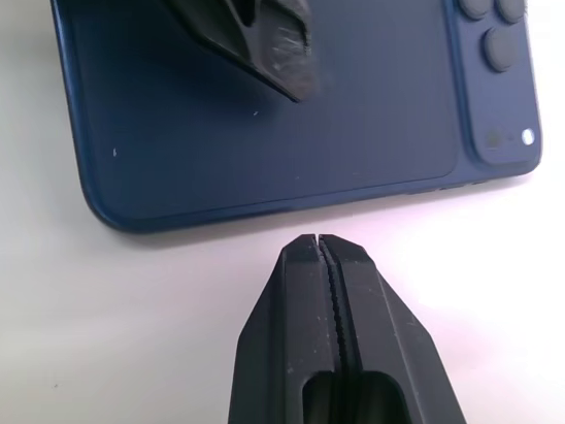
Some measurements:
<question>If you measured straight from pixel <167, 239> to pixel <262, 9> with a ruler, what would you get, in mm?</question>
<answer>approx. 61mm</answer>
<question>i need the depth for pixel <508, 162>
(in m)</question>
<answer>approx. 0.160m</answer>
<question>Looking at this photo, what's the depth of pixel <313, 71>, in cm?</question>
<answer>approx. 11.3cm</answer>
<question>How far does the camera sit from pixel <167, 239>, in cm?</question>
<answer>approx. 10.7cm</answer>
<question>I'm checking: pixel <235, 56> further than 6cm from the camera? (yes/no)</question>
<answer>yes</answer>
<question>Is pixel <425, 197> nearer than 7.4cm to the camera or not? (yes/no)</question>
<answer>no</answer>
